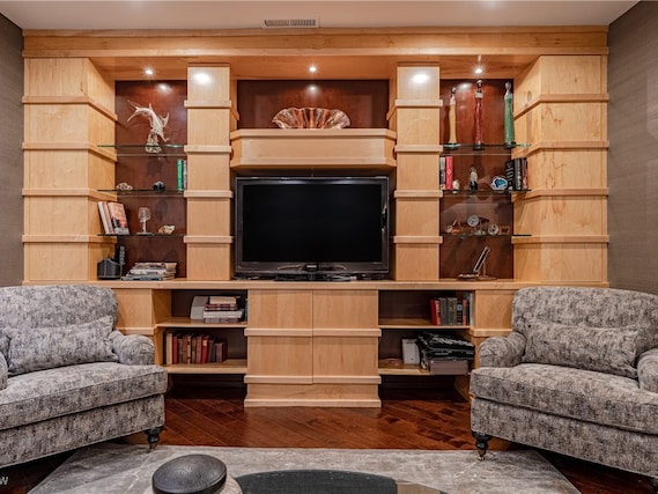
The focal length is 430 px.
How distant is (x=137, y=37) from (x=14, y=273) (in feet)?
6.46

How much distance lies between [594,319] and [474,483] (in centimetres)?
128

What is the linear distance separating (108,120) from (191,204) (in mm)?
1082

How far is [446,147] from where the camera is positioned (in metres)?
3.41

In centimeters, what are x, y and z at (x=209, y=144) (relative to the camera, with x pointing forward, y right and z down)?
(330, -93, -80)

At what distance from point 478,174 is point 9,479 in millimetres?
3699

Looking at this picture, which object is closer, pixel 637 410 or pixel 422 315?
pixel 637 410

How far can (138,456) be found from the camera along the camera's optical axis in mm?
2332

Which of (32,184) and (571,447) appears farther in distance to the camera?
(32,184)

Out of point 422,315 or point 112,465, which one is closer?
point 112,465

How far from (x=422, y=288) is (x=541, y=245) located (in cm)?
95

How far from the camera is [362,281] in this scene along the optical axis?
3.24 metres

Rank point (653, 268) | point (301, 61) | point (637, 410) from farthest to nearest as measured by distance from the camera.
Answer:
point (301, 61)
point (653, 268)
point (637, 410)

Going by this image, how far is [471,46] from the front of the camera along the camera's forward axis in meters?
3.23

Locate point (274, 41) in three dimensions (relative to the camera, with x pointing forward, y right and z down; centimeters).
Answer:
(322, -41, -155)

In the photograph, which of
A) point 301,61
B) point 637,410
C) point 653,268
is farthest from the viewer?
point 301,61

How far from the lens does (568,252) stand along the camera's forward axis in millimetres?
3247

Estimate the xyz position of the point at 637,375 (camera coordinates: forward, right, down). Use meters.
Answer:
(2.36, 1.65, 0.69)

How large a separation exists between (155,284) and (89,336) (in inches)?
24.9

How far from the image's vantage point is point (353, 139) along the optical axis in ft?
10.8

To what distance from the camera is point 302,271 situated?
3.31 m

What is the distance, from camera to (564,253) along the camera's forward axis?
325 cm

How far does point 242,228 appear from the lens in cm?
332
